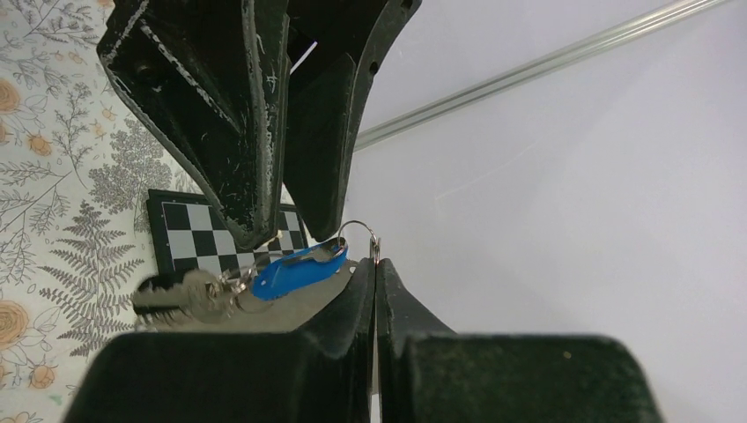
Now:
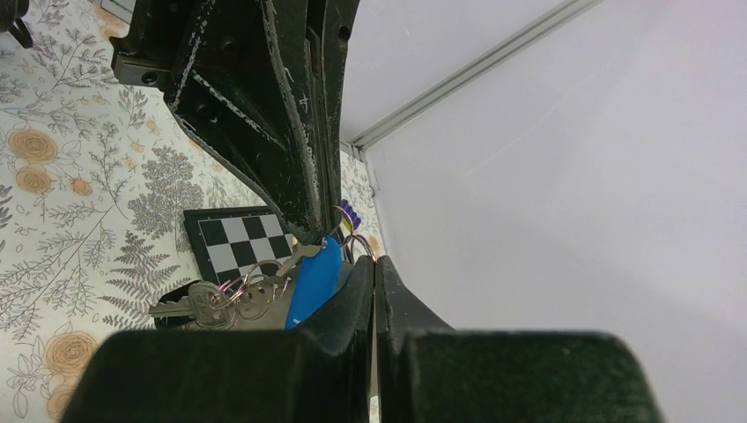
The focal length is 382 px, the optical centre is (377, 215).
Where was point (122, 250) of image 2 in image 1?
[75, 220]
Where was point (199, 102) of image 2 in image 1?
moved
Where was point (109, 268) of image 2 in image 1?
[56, 237]
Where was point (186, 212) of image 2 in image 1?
[151, 191]
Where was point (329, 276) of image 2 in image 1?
moved
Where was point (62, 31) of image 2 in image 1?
out of view
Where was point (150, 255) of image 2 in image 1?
[104, 229]
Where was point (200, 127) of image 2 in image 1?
moved
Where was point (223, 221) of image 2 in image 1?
[188, 207]
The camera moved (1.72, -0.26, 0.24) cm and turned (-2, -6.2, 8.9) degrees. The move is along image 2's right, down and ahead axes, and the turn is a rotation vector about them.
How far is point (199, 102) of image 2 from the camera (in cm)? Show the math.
Match in image 1: it moved, so can't triangulate
Depth by eye ≈ 15.9 cm
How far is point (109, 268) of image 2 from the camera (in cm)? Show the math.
Match in image 1: (56, 237)
Lens distortion: small
Without the rotation = (56, 237) rotated by (2, 6.2, -8.9) degrees = (127, 265)
Disparity in x = 127 − 109 = 18 px
Pixels from centre = 127 − 377 = -250 px
Depth = (focal length × move right − pixels from centre × move ahead) ÷ disparity = (382 × 1.72 − (-250) × 0.24) ÷ 18 = (657.04 − (-60)) ÷ 18 = 717.04 ÷ 18 = 39.8 cm
